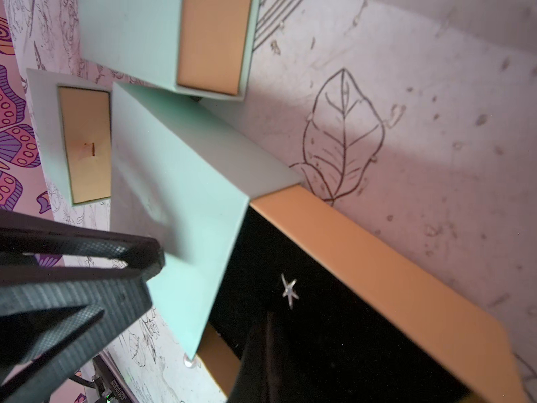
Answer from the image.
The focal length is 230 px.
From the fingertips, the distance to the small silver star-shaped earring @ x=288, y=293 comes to 2.2 centimetres.
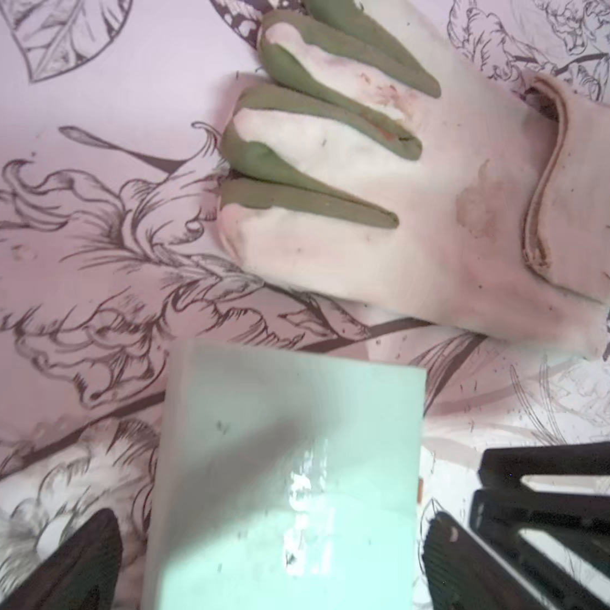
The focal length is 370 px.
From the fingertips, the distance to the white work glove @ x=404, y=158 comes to 15.6 centimetres.
